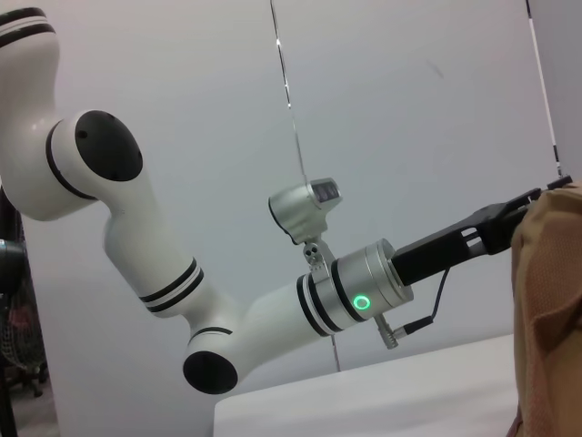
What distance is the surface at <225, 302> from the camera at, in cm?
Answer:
57.2
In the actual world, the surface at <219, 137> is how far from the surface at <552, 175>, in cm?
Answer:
54.5
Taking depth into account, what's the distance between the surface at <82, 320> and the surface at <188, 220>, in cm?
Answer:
21.8
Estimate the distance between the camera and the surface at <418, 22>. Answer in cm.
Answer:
88.4
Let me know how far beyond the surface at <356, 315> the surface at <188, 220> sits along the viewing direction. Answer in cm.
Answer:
32.3
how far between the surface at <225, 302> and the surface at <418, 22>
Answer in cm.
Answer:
57.4
